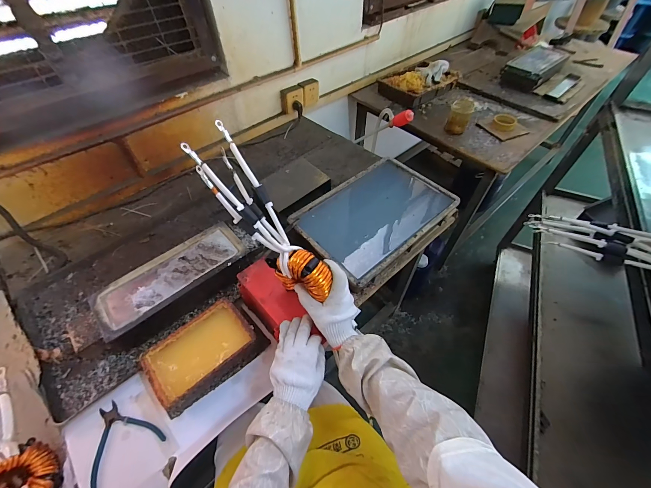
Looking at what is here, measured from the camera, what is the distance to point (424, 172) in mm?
2110

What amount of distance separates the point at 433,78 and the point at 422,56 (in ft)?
1.13

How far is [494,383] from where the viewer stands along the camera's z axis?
3.858 feet

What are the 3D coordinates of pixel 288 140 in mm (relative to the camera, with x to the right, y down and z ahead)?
(-154, -428, 1176)

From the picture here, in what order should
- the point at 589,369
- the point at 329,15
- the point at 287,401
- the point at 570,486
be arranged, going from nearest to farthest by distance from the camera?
the point at 287,401, the point at 570,486, the point at 589,369, the point at 329,15

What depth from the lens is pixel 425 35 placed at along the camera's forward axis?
1606 millimetres

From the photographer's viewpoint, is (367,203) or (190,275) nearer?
(190,275)

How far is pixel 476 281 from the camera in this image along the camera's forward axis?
1553 mm

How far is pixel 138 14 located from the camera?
0.77 meters

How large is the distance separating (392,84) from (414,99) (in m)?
0.14

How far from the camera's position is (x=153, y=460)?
1.718 ft

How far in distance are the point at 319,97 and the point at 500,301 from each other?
4.225 ft

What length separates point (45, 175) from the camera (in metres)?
0.82

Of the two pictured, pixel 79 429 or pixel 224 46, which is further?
pixel 224 46

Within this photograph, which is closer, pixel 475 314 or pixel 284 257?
pixel 284 257

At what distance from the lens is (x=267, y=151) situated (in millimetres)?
1161

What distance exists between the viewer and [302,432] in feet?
1.38

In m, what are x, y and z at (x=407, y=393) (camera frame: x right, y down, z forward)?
(0.119, 0.216, 0.413)

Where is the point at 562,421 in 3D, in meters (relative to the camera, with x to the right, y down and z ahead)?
(0.630, 0.472, 0.756)

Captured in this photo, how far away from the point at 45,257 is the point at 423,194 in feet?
3.67

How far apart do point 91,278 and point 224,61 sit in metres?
0.79

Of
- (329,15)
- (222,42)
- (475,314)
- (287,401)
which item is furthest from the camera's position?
(475,314)

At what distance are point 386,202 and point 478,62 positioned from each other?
1343mm
